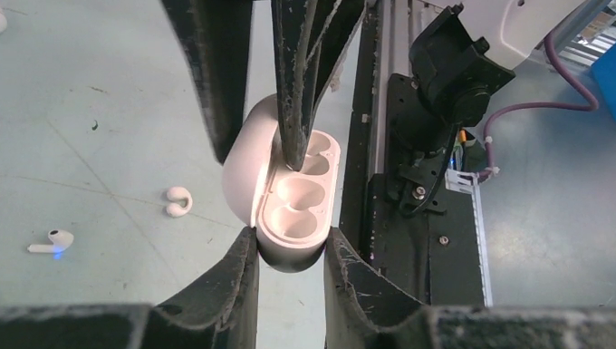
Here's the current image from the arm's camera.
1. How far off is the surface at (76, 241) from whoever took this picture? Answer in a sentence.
Seen from the camera, the surface at (76, 241) lies at a depth of 12.1 inches.
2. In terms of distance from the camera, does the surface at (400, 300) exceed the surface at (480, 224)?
no
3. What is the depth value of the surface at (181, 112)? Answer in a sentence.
The depth at the surface at (181, 112) is 15.9 inches.
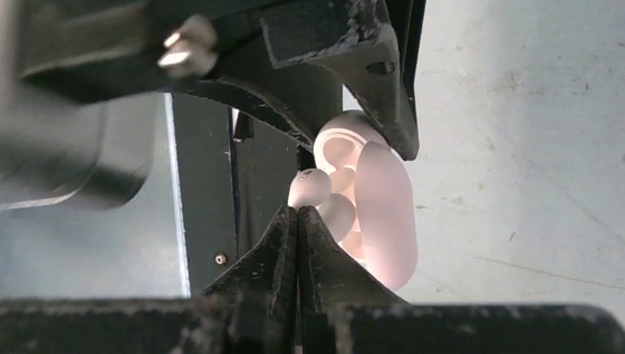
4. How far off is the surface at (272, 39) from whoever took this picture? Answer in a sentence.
Seen from the camera, the surface at (272, 39) lies at a depth of 3.7 inches.
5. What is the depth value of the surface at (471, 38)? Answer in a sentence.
The depth at the surface at (471, 38) is 11.1 inches.
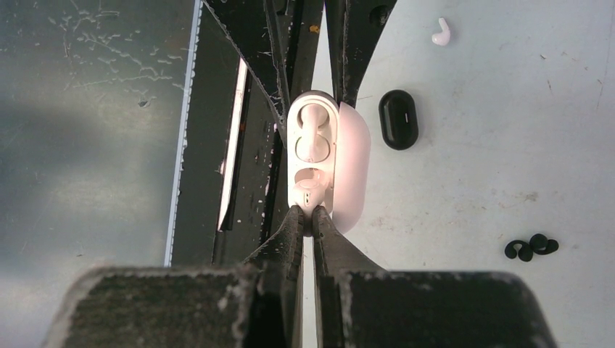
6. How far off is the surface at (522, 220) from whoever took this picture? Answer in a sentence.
Seen from the camera, the surface at (522, 220) lies at a depth of 13.7 inches.
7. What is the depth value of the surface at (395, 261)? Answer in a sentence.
The depth at the surface at (395, 261) is 14.7 inches.
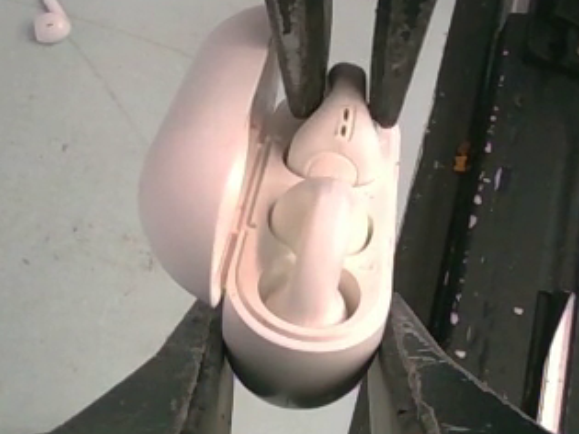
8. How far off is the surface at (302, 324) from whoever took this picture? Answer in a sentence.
Seen from the camera, the surface at (302, 324) lies at a depth of 4.4 inches.
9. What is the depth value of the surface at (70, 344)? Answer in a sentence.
The depth at the surface at (70, 344) is 13.6 inches.
